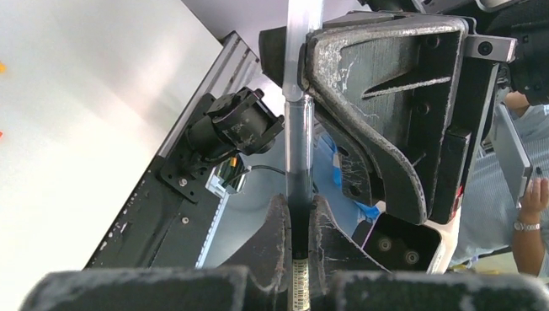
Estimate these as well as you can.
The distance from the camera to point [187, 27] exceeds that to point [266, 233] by 0.577 meters.
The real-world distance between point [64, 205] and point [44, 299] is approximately 0.428 meters.
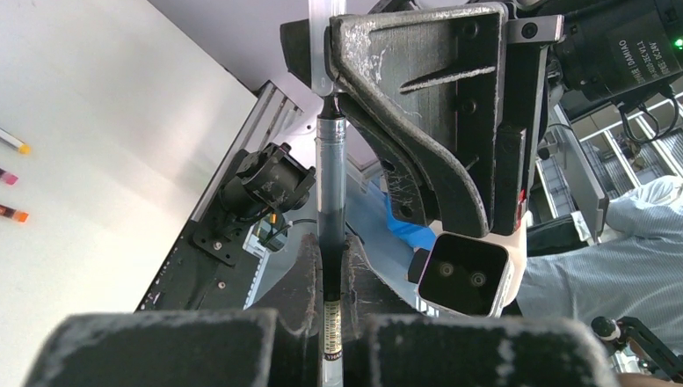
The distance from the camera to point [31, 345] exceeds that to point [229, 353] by 0.308 meters.
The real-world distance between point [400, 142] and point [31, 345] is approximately 0.398 meters.
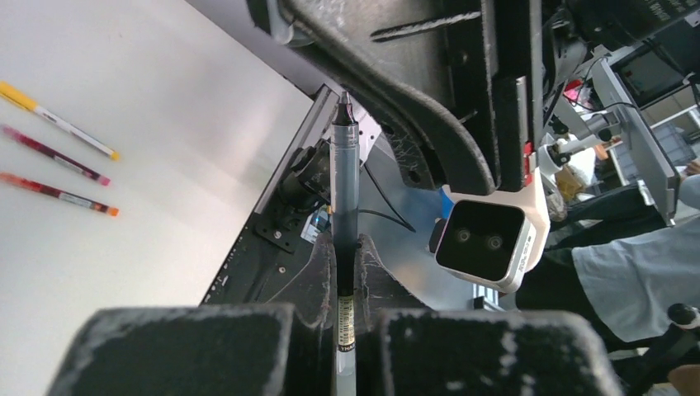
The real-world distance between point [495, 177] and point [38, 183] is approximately 0.473 meters.
